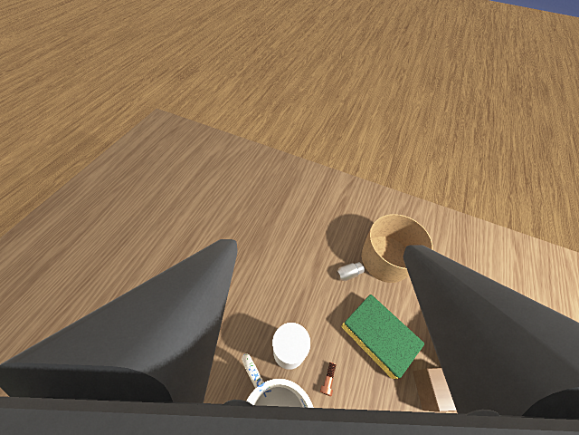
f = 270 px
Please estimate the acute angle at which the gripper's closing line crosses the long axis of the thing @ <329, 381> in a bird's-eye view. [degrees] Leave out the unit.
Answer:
72
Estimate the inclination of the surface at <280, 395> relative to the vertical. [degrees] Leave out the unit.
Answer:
90
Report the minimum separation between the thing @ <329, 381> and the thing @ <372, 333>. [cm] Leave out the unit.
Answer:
4.3
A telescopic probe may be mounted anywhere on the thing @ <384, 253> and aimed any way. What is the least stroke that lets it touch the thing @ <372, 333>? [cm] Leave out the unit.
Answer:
3.8
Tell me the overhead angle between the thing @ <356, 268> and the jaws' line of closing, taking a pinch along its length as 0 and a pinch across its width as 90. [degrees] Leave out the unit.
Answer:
23
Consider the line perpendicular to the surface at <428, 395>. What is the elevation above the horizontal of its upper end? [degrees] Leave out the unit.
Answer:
0
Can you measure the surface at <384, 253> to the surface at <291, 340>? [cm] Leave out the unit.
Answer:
22.6
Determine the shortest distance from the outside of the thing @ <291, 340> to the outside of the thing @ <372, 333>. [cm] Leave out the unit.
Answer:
6.0
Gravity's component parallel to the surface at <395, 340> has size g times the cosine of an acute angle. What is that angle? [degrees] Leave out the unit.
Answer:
90
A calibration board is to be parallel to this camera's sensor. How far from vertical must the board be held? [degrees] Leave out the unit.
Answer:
56
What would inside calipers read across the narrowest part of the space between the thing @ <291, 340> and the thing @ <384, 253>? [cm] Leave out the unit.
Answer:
14.7
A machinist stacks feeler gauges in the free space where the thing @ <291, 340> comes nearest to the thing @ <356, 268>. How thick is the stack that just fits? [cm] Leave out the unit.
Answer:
10.5
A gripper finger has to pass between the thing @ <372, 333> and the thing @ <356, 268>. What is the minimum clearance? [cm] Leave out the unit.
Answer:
3.4
